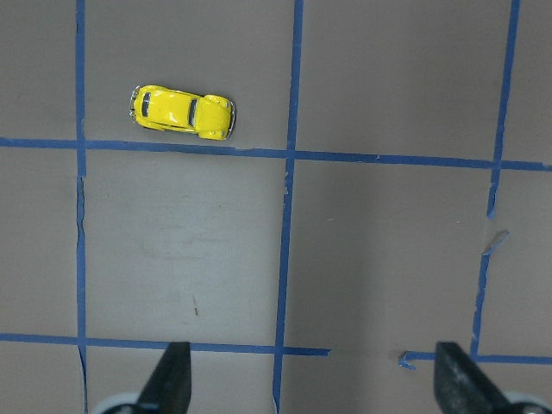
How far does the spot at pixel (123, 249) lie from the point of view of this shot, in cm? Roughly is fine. 47
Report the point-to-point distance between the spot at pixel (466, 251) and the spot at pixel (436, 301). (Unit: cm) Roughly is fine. 7
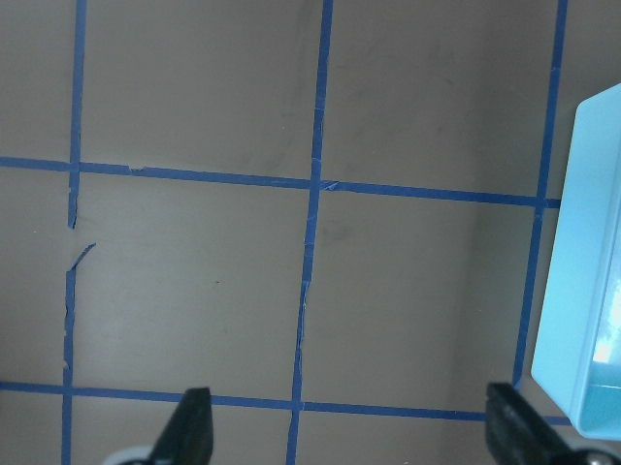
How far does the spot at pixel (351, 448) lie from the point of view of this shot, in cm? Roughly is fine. 50
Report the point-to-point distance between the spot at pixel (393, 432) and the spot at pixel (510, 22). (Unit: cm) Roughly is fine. 45
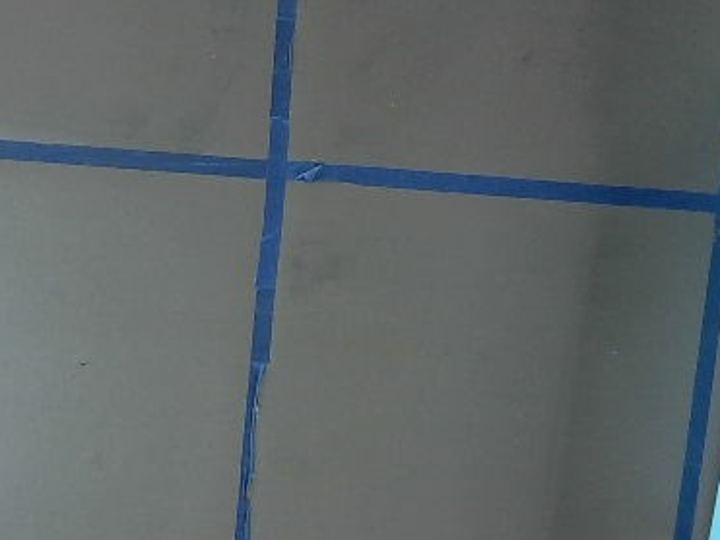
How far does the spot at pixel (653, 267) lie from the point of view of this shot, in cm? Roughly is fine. 50
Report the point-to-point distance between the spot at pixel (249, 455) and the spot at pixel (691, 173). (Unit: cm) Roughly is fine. 28
